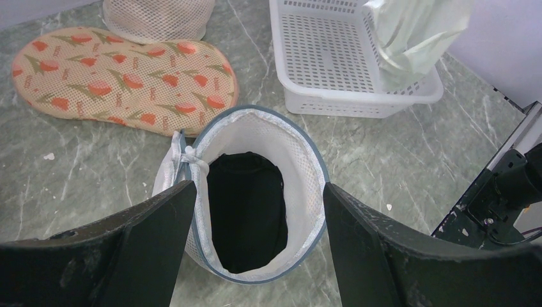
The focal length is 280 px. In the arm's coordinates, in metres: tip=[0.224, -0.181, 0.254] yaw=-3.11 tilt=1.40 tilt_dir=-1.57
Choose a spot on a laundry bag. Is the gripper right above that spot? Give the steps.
Laundry bag: at (251, 133)
Going straight down, the gripper lands at: (237, 254)
Gap right in the image: about 0.005 m
Gap up in the image: about 0.129 m
Image right, in the arm's axes = (cos(yaw), sin(yaw)) = (cos(-3.11), sin(-3.11)) = (-1.000, -0.032)
Image up, in the arm's axes = (-sin(yaw), cos(yaw)) = (0.032, -1.000)
Move = gap right * image right + gap up * image up = 0.005 * (-1.000, -0.032) + 0.129 * (0.032, -1.000) = (-0.001, -0.129) m
Target = tip + move = (0.224, -0.181) + (-0.001, -0.129) = (0.223, -0.310) m
Distance to move = sqrt((-0.001)^2 + (-0.129)^2) = 0.129 m
Lined up (within 0.02 m)? 0.129 >= 0.02, so no
